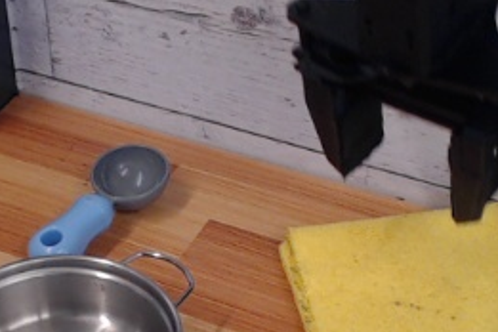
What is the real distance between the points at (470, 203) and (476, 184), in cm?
1.3
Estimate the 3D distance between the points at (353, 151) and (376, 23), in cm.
7.8
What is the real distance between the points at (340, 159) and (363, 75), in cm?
4.2
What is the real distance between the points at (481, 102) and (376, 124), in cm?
7.3
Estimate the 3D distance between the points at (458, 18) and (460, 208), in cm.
7.1
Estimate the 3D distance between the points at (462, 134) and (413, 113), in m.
0.03
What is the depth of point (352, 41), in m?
0.40
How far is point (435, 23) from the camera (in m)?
0.37
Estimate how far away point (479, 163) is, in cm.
39.1
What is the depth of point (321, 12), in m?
0.41
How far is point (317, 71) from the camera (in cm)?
41.9
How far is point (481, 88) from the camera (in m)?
0.38
